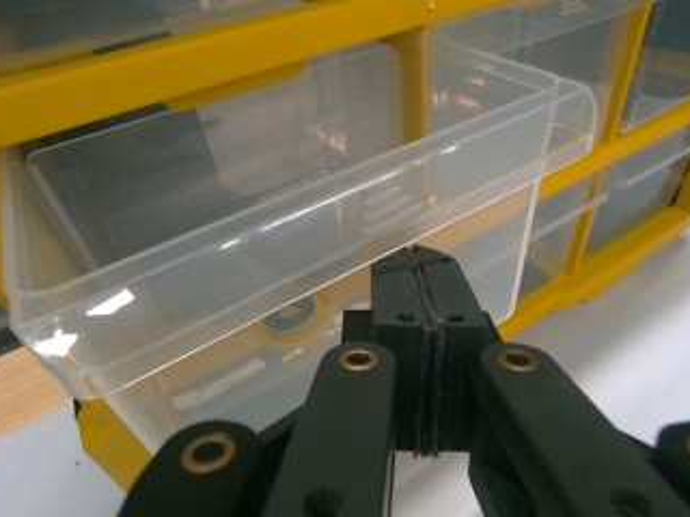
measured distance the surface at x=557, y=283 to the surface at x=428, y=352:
244 mm
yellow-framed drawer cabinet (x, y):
x=35, y=98
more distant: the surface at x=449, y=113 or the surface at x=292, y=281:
The surface at x=449, y=113
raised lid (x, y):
Raised lid not found
